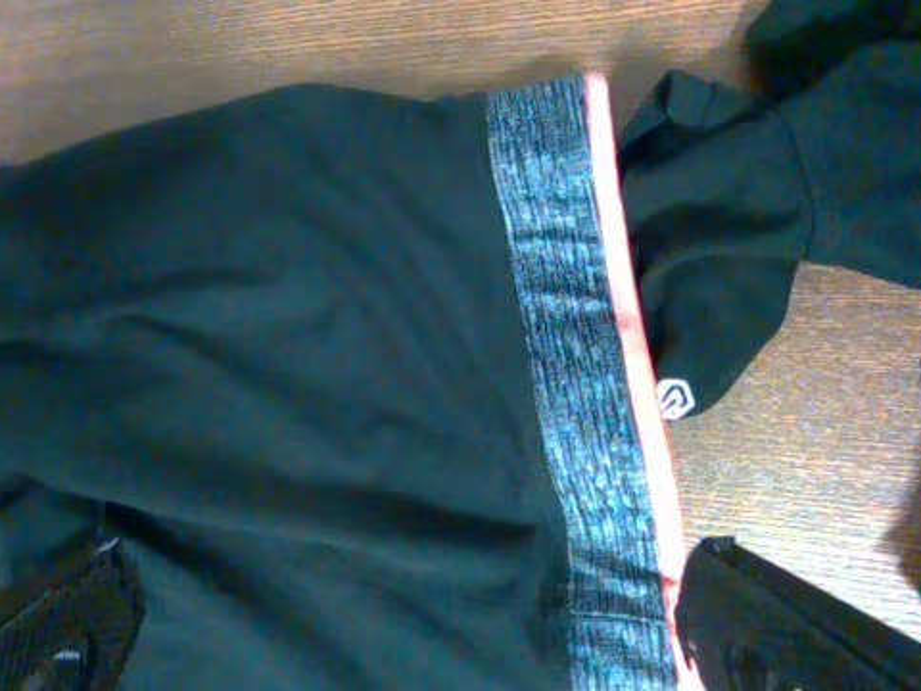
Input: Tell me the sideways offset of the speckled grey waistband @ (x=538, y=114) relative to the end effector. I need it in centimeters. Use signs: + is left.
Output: -4.8
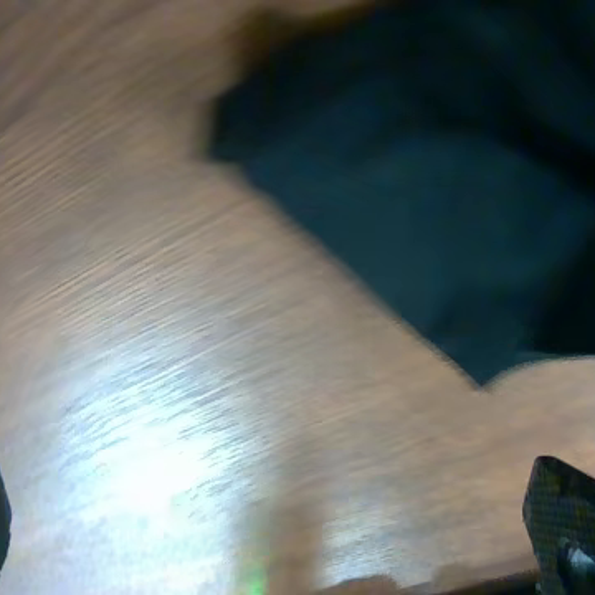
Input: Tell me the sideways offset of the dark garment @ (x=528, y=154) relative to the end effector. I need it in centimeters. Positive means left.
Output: -6.8
